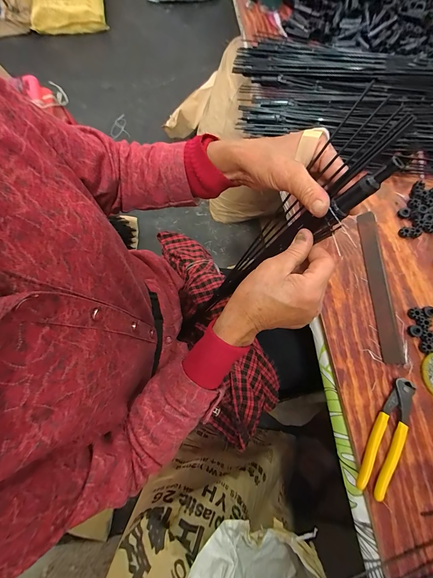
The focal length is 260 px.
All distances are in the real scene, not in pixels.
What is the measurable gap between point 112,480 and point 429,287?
54.6cm

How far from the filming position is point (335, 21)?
643 millimetres

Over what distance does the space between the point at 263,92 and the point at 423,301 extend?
55.5 cm

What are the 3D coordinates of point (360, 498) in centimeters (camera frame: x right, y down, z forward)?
(21.0, 30.4, 37.3)

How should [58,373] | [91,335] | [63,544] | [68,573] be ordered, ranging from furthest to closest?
1. [63,544]
2. [68,573]
3. [91,335]
4. [58,373]

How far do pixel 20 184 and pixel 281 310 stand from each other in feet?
0.796

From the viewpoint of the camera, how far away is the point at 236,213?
1296 millimetres

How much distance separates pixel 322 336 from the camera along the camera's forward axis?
17.01 inches

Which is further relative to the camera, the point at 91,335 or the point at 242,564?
the point at 242,564

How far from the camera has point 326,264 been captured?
257 millimetres

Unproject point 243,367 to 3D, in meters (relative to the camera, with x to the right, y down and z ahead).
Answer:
(0.053, 0.156, 0.508)

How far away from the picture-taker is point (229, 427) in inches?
21.13

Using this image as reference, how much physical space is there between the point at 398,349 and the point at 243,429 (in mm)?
302

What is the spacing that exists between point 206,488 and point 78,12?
3.020m

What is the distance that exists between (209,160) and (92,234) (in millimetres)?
164

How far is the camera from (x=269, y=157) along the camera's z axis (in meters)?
0.270

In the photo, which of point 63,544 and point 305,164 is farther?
point 63,544

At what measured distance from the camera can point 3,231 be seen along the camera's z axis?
0.594ft

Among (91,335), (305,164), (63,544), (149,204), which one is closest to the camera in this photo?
(91,335)

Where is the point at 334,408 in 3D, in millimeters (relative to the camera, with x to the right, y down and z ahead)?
(190, 192, 413)

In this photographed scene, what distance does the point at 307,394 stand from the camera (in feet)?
3.457

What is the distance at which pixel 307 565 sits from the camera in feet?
1.433
